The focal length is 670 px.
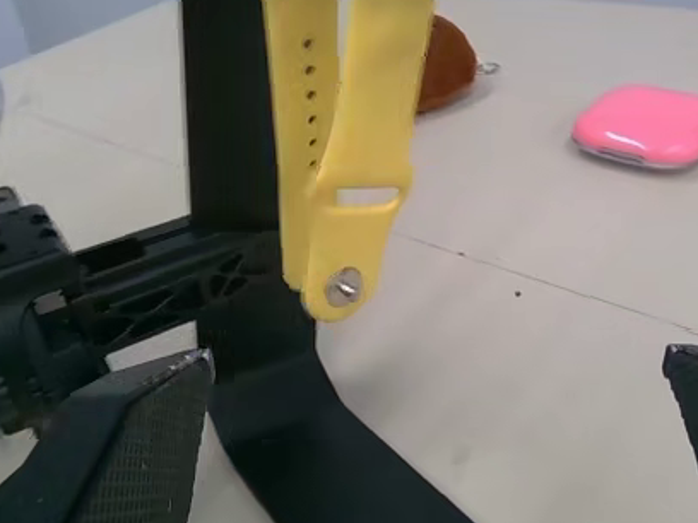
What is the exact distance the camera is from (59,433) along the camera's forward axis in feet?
0.232

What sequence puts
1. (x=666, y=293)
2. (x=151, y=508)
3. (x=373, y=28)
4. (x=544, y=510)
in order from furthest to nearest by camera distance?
(x=666, y=293)
(x=544, y=510)
(x=373, y=28)
(x=151, y=508)

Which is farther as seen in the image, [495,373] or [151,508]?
[495,373]

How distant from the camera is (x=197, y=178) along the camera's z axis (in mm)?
192

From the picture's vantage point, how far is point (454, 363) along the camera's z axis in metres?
0.280

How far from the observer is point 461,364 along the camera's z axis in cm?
27.8

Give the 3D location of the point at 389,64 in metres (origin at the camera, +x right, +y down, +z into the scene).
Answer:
(0.009, -0.044, 0.154)

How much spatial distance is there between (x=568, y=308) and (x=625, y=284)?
0.032m

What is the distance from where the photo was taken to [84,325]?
180mm

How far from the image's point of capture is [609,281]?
1.021 feet

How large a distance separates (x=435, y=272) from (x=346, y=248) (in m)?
0.162

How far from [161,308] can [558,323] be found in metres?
0.172

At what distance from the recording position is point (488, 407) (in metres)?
0.257

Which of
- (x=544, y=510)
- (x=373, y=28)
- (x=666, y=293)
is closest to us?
(x=373, y=28)

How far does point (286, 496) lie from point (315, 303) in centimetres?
8.5

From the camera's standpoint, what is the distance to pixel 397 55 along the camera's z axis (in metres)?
0.153

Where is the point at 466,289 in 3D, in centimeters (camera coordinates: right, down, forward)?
(5.5, 1.4, 32.0)

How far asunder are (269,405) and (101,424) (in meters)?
0.194

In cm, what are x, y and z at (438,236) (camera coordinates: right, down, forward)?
(4.7, -1.3, 36.1)

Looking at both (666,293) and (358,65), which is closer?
(358,65)

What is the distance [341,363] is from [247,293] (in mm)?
77

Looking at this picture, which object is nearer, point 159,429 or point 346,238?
point 159,429

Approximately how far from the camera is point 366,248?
0.182m
